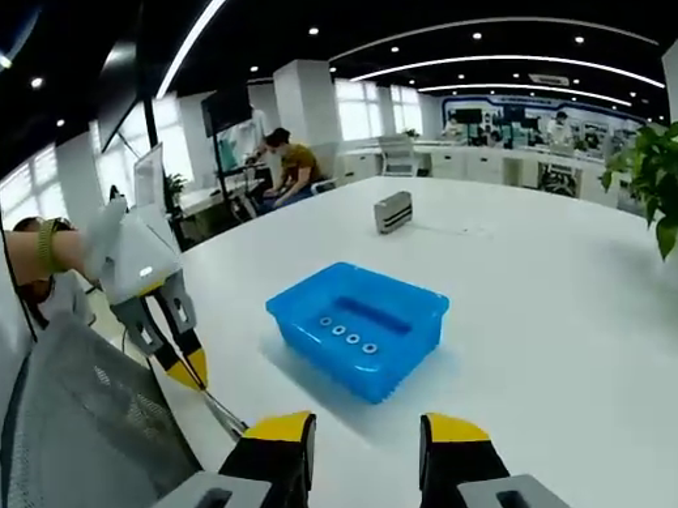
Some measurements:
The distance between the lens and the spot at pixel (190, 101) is 3.47 metres.
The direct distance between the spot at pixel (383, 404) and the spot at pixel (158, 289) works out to 0.23 metres.
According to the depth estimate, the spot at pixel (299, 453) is 0.08 metres from the camera.
